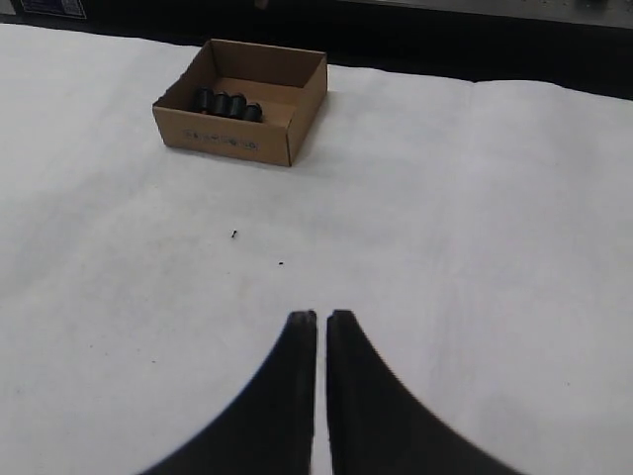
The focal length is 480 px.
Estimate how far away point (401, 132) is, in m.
0.531
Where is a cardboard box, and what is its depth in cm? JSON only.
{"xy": [284, 79], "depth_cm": 59.5}
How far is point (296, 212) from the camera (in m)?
0.461
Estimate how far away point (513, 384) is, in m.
0.353
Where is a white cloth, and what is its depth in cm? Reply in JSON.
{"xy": [458, 212], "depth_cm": 45.7}
